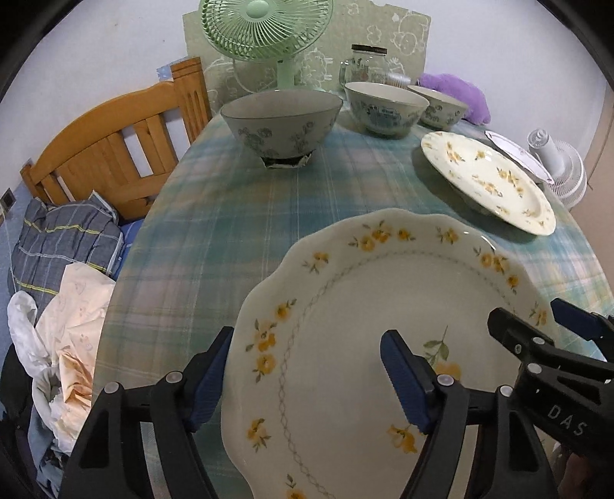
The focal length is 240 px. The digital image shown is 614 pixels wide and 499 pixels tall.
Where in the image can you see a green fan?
(265,30)

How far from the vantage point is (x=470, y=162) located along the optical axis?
0.256m

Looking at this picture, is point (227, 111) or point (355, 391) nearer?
point (355, 391)

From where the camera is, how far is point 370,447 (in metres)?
0.093

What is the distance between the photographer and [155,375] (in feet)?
0.384

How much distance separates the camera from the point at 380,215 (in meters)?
0.146

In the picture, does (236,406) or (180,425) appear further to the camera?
(236,406)

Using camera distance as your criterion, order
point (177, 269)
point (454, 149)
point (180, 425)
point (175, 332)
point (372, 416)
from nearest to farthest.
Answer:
point (180, 425)
point (372, 416)
point (175, 332)
point (177, 269)
point (454, 149)

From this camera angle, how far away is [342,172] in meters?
0.236

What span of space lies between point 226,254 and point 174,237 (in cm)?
6.1

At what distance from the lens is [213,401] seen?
0.077m

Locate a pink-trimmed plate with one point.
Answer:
(517,152)

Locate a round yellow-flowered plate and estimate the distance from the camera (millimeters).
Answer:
[487,180], 240 millimeters

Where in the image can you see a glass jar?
(366, 63)

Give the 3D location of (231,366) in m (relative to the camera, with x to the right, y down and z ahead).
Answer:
(-0.034, 0.043, 0.092)

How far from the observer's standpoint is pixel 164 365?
0.122 meters

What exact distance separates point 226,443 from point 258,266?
11.9 centimetres

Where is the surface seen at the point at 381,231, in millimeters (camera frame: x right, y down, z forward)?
(46, -23, 146)

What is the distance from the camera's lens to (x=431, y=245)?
148mm

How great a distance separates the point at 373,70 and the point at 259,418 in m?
0.544

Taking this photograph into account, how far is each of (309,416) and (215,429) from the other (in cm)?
5.5
